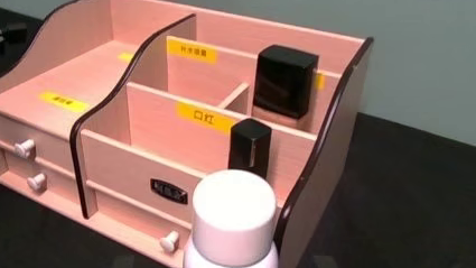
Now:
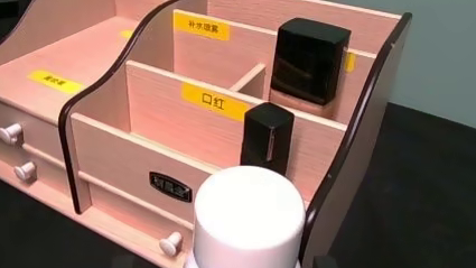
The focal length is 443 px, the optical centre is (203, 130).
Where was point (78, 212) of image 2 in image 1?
[86, 217]
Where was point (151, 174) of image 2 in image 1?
[152, 181]
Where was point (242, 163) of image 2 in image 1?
[228, 168]
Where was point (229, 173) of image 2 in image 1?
[217, 175]
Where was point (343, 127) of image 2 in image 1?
[313, 137]
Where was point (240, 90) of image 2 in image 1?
[226, 107]
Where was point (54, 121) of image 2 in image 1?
[65, 137]
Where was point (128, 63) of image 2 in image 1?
[128, 84]
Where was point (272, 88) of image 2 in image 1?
[254, 104]
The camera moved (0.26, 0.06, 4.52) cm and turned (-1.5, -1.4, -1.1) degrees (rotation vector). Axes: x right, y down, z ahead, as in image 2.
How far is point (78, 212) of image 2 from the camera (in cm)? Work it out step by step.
In image 1: (86, 217)
Lens distortion: small
Corrected for the turn = (86, 217) rotated by (1.5, 1.4, 1.1) degrees = (97, 202)
Shift in x = 97 - 78 = 19 px
Pixels from centre = 97 - 203 = -106 px
Depth = (focal length * move right - pixels from centre * move ahead) / shift = (443 * 0.26 - (-106) * 4.52) / 19 = (115.18 - (-479.12)) / 19 = 594.3 / 19 = 31.3 cm
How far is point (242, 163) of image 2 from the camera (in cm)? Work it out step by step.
In image 1: (228, 168)
Lens distortion: small
Corrected for the turn = (228, 168) rotated by (1.5, 1.4, 1.1) degrees = (238, 157)
Shift in y = 157 - 163 = -6 px, too small to triangulate
Estimated depth ~ 24.1 cm
